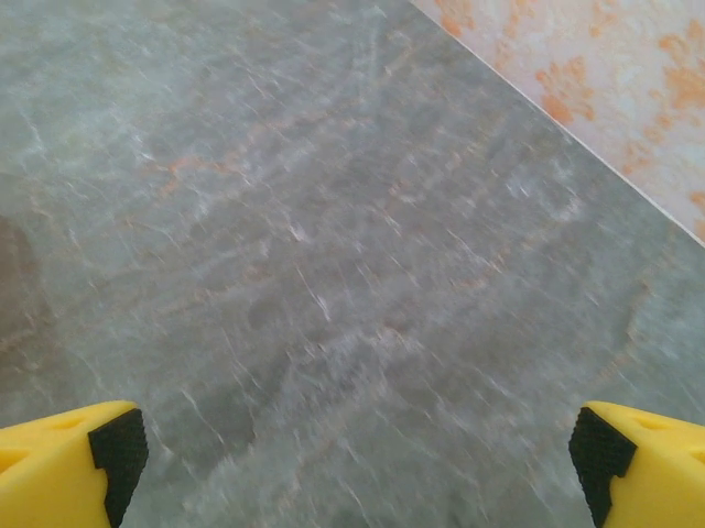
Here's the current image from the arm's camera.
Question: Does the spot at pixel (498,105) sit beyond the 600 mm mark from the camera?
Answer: No.

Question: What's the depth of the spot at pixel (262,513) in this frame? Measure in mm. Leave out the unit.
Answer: 141

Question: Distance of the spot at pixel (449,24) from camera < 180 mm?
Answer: No.

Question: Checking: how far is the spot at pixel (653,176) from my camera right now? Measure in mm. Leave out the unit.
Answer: 282

